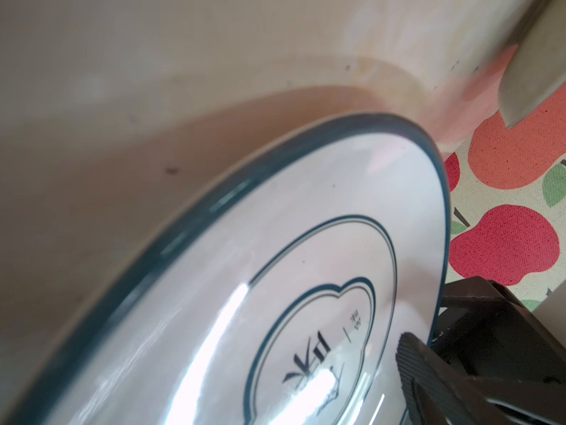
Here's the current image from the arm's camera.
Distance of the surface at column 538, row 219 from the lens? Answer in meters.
Around 0.413 meters.
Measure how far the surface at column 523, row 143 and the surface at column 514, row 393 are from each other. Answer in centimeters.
Around 47.6 centimeters.
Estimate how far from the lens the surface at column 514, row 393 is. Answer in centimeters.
Around 10.1 centimeters.
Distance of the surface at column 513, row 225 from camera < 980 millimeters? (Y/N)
Y.
